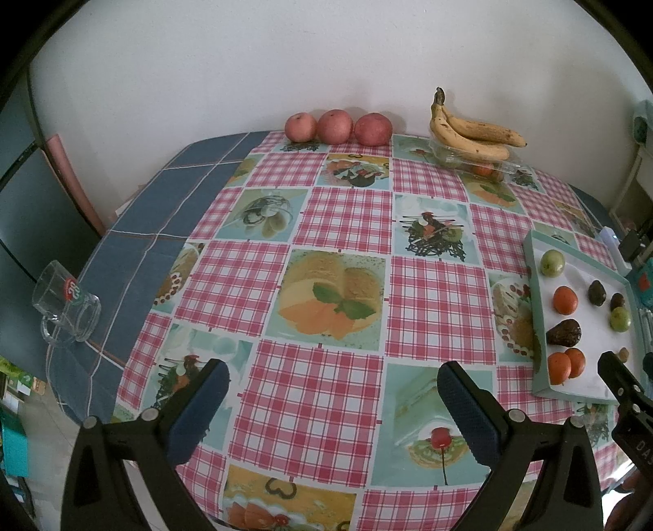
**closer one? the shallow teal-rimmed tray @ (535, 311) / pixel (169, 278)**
shallow teal-rimmed tray @ (535, 311)

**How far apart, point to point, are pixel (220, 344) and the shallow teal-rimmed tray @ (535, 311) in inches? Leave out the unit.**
14.3

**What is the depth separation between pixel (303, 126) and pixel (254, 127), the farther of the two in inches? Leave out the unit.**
3.8

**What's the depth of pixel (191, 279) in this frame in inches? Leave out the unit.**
11.6

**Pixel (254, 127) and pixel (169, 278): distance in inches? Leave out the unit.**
18.8

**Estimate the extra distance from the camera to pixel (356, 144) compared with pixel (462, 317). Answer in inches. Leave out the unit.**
8.8

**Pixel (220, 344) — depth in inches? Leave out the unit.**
9.6

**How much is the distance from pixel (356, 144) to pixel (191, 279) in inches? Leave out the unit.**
16.3

